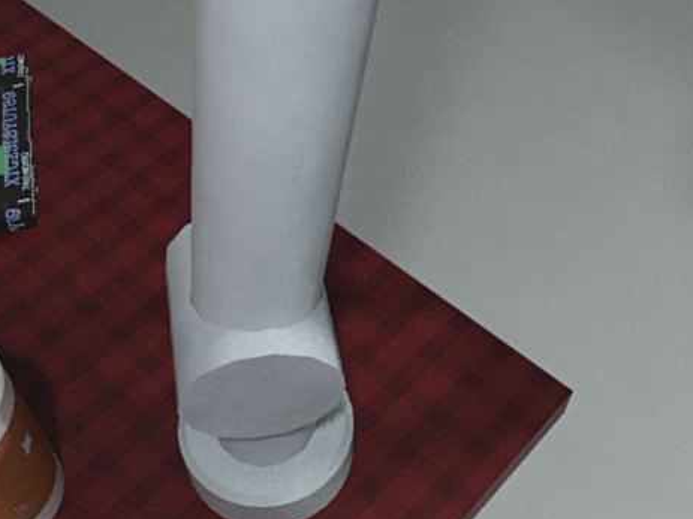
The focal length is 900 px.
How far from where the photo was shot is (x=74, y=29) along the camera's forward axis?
72.07 inches

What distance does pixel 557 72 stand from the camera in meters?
1.753

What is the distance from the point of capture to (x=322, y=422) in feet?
1.430

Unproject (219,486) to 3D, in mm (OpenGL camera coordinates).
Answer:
(-59, -105, -417)

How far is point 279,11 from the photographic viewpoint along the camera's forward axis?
219 mm

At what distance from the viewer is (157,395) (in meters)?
0.483

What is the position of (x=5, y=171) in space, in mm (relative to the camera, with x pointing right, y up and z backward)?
(-215, 56, -563)

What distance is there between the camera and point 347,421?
0.438 meters

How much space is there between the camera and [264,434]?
37.2 cm

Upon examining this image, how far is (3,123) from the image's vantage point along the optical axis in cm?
58.9

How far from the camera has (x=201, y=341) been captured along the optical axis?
0.333m
